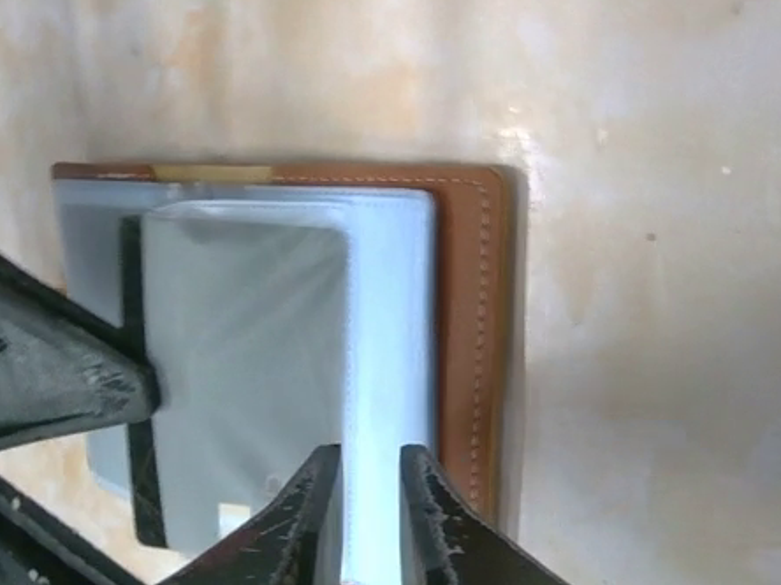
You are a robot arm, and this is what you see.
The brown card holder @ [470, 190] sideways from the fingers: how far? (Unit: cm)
right 1.9 centimetres
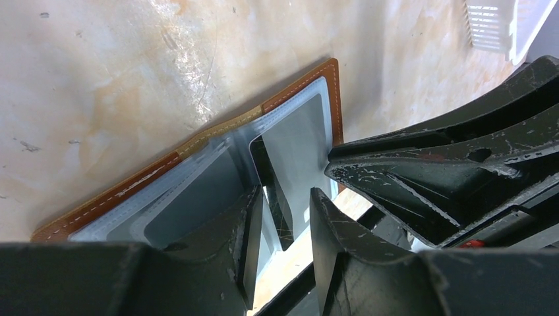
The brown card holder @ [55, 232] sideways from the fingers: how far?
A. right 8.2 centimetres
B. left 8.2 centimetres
B
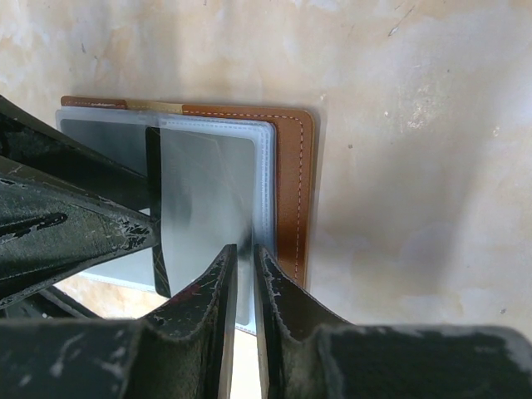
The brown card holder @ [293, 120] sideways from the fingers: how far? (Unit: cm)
right 1.8 centimetres
